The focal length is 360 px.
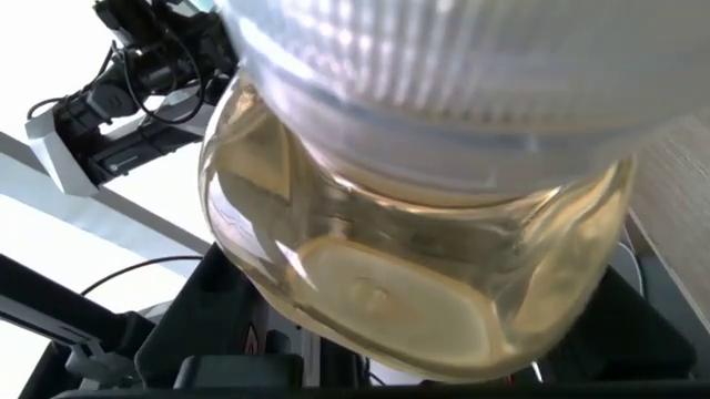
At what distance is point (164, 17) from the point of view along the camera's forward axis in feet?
1.400

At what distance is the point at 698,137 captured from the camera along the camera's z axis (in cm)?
34.5

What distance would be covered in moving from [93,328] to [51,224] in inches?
49.13

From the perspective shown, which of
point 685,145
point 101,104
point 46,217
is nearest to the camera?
point 685,145

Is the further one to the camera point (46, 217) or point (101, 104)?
point (46, 217)

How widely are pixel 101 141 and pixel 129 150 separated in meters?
0.041

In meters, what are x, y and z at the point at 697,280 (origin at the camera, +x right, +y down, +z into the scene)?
(0.272, 0.065, 0.283)

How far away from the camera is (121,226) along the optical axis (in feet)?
4.421

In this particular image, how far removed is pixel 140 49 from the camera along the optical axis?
0.431m

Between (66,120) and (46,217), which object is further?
(46,217)

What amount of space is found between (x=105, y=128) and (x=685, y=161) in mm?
698

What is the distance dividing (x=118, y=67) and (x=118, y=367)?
0.352m

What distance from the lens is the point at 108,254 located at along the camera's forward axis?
136.5 centimetres

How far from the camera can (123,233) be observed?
136.6 centimetres

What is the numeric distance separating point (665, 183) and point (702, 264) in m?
0.087

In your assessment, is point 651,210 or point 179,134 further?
point 179,134

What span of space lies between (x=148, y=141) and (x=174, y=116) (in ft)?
0.209

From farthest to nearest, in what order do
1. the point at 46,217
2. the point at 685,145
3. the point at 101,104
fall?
the point at 46,217 → the point at 101,104 → the point at 685,145

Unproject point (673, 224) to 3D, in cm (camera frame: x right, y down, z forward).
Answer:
(28.2, 2.2, 31.5)

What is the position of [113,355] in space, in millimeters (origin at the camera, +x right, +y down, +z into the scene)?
(-197, 128, 295)

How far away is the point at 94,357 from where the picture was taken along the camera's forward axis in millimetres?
297

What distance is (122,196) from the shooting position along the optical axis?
4.360ft

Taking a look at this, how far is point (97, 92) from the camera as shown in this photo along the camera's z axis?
0.454 metres
